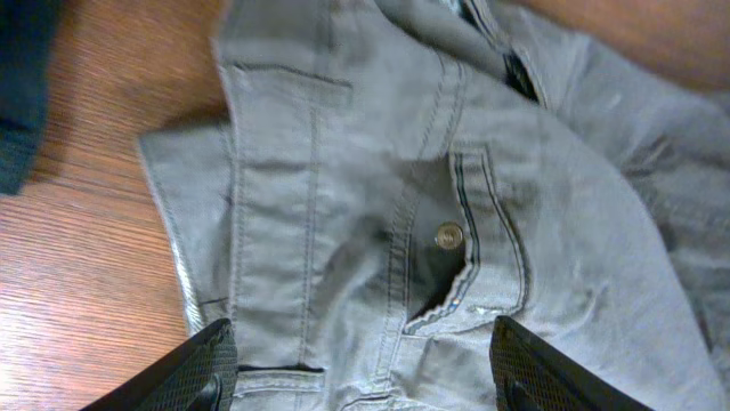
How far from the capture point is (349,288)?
0.211 meters

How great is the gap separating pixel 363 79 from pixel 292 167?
59 millimetres

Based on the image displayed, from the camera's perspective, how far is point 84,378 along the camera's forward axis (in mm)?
198

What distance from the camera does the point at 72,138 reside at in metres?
0.180

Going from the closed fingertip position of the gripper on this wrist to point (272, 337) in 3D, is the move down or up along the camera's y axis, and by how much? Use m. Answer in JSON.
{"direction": "down", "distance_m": 0.038}

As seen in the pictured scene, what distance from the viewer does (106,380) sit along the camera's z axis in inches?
7.89

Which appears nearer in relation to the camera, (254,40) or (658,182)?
(254,40)

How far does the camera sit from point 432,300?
21.4 centimetres

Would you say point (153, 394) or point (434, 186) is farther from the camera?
point (434, 186)

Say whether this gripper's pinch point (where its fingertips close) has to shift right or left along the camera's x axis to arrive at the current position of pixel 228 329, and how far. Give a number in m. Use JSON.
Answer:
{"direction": "left", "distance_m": 0.034}

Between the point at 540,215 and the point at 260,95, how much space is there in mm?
169

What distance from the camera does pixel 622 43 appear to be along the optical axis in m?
0.245

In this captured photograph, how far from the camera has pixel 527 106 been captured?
0.221 m

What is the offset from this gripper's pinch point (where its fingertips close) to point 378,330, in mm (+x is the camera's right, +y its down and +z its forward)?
(7, 38, 119)

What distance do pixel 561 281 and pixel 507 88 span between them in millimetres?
119

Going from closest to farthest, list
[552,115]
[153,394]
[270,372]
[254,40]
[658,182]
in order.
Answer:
[153,394]
[254,40]
[270,372]
[552,115]
[658,182]

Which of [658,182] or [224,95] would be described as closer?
[224,95]

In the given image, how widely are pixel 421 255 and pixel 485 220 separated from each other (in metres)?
0.041

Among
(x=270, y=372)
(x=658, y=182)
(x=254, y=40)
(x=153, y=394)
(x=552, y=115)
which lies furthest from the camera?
(x=658, y=182)

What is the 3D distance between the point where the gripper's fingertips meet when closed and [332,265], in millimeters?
116

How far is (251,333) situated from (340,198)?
87mm

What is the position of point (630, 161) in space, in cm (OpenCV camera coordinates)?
(18.8, -3.2, 26.2)

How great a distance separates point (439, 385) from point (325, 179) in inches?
5.80

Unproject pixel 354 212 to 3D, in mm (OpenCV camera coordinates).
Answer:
(-7, 4, 211)

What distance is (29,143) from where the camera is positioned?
16.7 centimetres

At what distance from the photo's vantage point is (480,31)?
8.54 inches

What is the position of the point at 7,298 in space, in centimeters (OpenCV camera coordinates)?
(-18.0, 4.6, 18.4)
